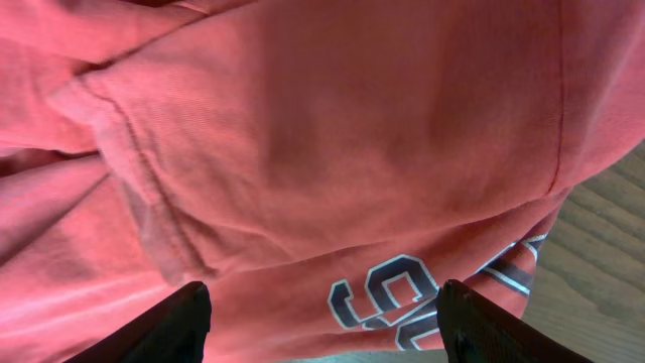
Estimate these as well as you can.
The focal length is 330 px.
**Question:** How far across, left or right, is the coral-red garment at pixel 348,145 from the jaws?
**Answer:** Right: 1 cm

**Question:** Vertical offset of the coral-red garment at pixel 348,145 w.r.t. gripper axis, gripper frame.
**Answer:** Up: 3 cm

**Question:** What forward distance along the approach axis separates the fingertips from the coral-red garment at pixel 348,145?
**Answer:** 5 cm

